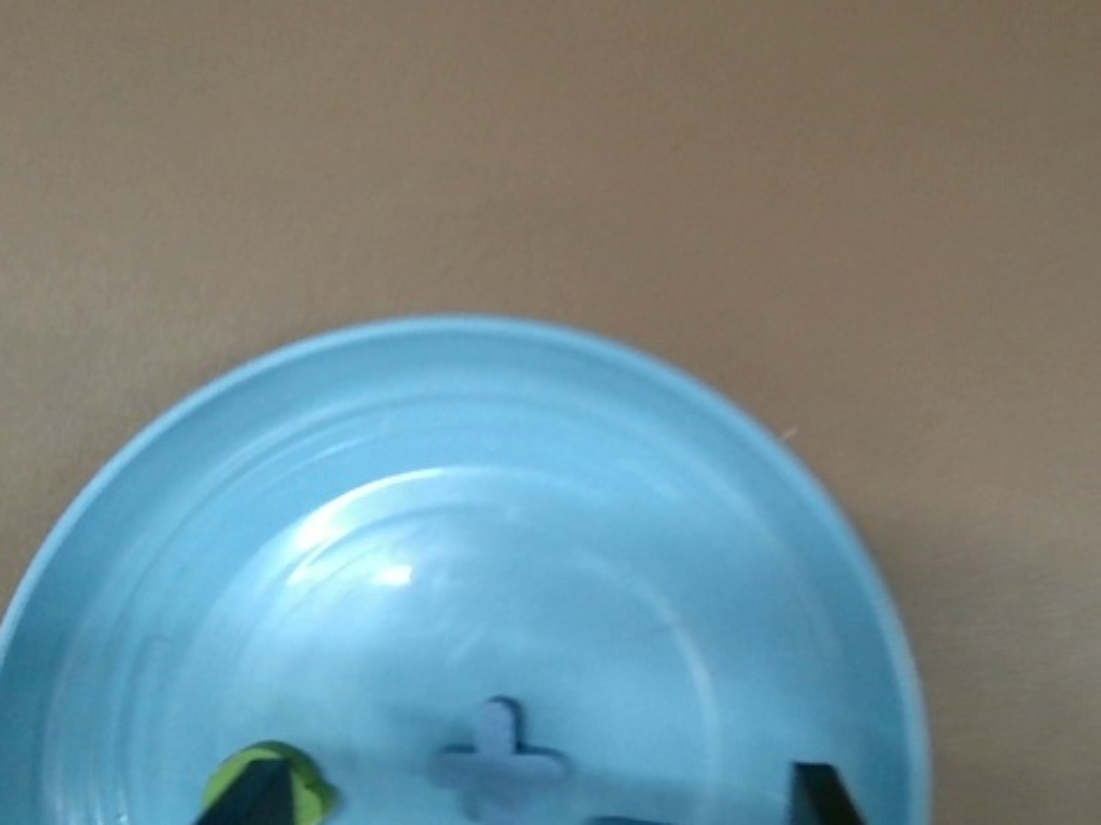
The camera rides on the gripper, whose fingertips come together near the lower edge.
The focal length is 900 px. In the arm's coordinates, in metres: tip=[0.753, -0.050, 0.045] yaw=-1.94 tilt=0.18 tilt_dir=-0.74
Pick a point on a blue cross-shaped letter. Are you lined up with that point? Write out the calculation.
Blue cross-shaped letter: at (493, 775)
Where the gripper would land: (541, 763)
Offset right in the image ≈ -0.011 m
Offset up in the image ≈ -0.002 m
Image right, in the arm's axes = (cos(yaw), sin(yaw)) = (cos(-1.94), sin(-1.94)) = (-0.361, -0.933)
Image up, in the arm's axes = (-sin(yaw), cos(yaw)) = (0.933, -0.361)
Move = offset right · image right + offset up · image up = -0.011 · (-0.361, -0.933) + (-0.002) · (0.933, -0.361) = (0.002, 0.011) m
Goal = tip + move = (0.753, -0.050) + (0.002, 0.011) = (0.755, -0.039) m
Length of the move = √(0.002² + 0.011²) = 0.011 m
Lined up (within 0.02 m)? 0.011 < 0.02, so yes
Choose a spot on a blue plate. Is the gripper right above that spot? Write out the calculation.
Blue plate: at (401, 525)
Where the gripper would land: (541, 763)
Offset right in the image ≈ -0.031 m
Offset up in the image ≈ 0.056 m
Image right, in the arm's axes = (cos(yaw), sin(yaw)) = (cos(-1.94), sin(-1.94)) = (-0.361, -0.933)
Image up, in the arm's axes = (-sin(yaw), cos(yaw)) = (0.933, -0.361)
Move = offset right · image right + offset up · image up = -0.031 · (-0.361, -0.933) + 0.056 · (0.933, -0.361) = (0.063, 0.009) m
Goal = tip + move = (0.753, -0.050) + (0.063, 0.009) = (0.816, -0.041) m
Length of the move = √(0.063² + 0.009²) = 0.064 m
Lined up (within 0.02 m)? 0.064 ≥ 0.02, so no
